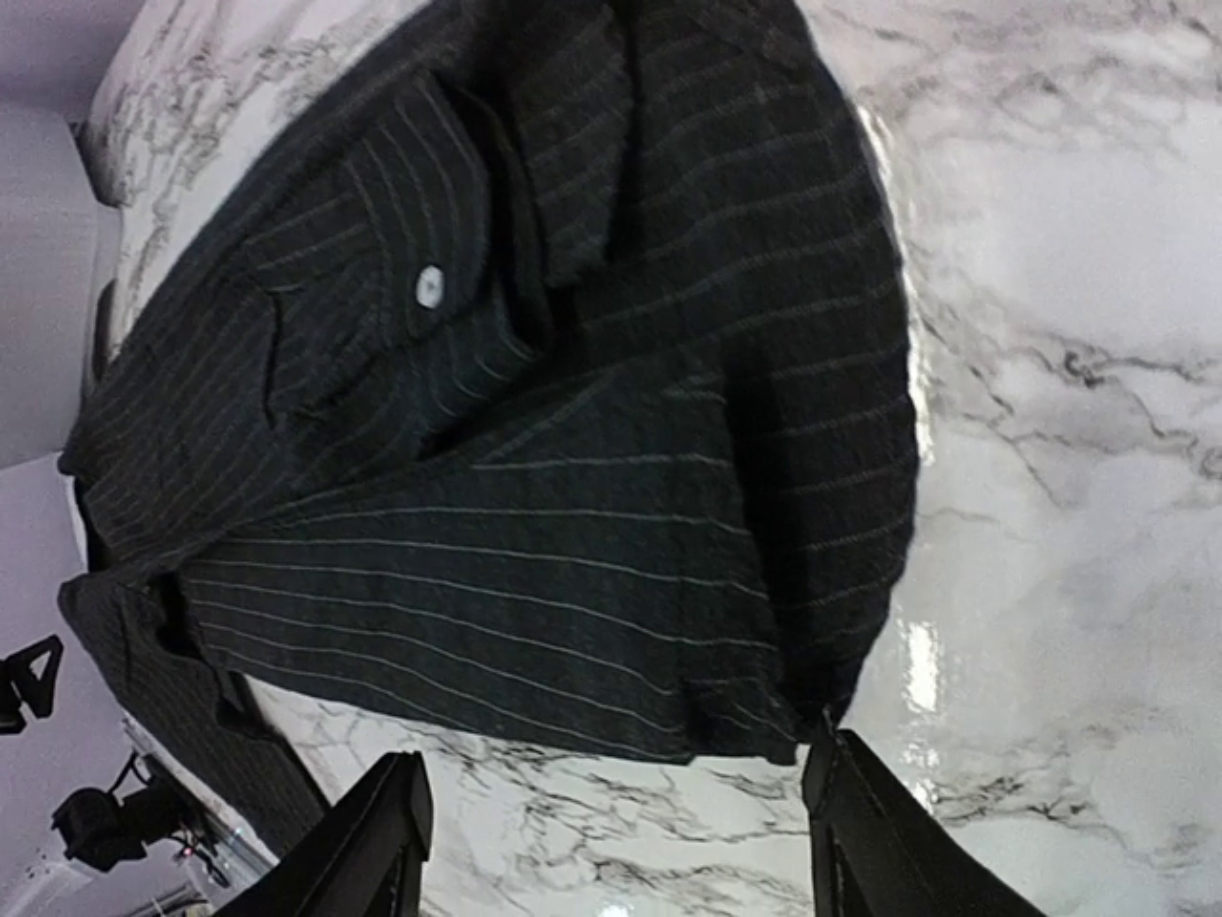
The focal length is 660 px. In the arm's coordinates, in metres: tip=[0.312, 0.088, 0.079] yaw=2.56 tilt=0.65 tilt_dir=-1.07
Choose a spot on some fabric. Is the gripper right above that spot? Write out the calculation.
Fabric: at (583, 505)
Going straight down, the gripper lands at: (725, 668)
Error right in the image ≈ -0.039 m
Error up in the image ≈ 0.030 m
Image right, in the arm's axes = (cos(yaw), sin(yaw)) = (cos(2.56), sin(2.56)) = (-0.836, 0.549)
Image up, in the arm's axes = (-sin(yaw), cos(yaw)) = (-0.549, -0.836)
Move = error right × image right + error up × image up = -0.039 × (-0.836, 0.549) + 0.030 × (-0.549, -0.836) = (0.016, -0.046) m
New position = tip + move = (0.312, 0.088) + (0.016, -0.046) = (0.328, 0.042) m
Distance to move = √(0.016² + (-0.046)²) = 0.049 m
Lined up (within 0.02 m)? 0.049 ≥ 0.02, so no
